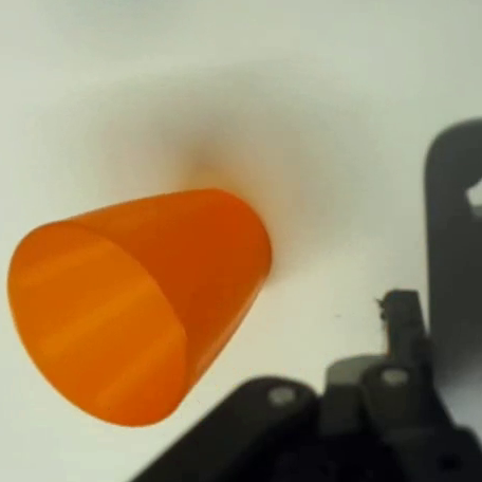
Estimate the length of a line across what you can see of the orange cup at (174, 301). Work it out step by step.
True span ≈ 9.2 cm
Opposite edges: (23, 345), (265, 276)
Span in pixels = √((265 - 23)² + (345 - 276)²) = 252 px
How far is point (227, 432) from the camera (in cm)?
11.1
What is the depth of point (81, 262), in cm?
30.0
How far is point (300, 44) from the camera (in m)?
0.28
